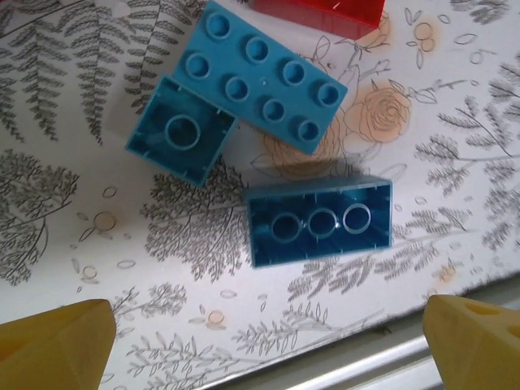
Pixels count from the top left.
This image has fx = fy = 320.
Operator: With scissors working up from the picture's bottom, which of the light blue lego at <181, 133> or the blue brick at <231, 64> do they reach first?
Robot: The light blue lego.
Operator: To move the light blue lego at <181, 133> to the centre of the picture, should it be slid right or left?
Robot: Right.
